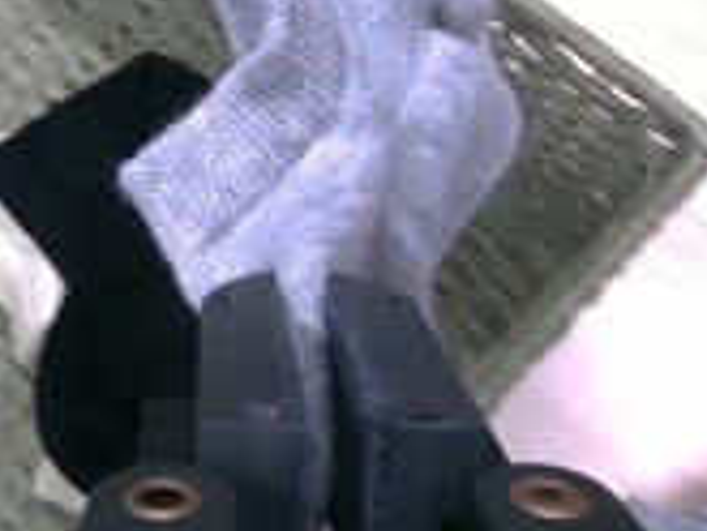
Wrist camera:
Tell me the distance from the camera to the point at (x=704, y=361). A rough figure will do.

About 339 millimetres.

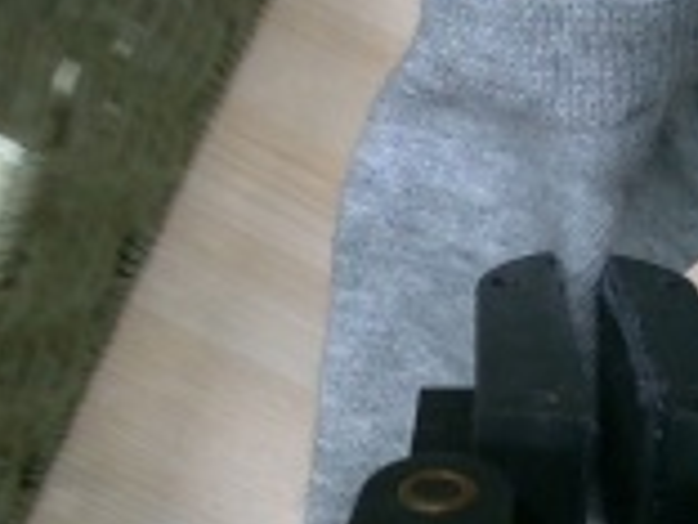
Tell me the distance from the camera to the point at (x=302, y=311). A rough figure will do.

About 241 millimetres.

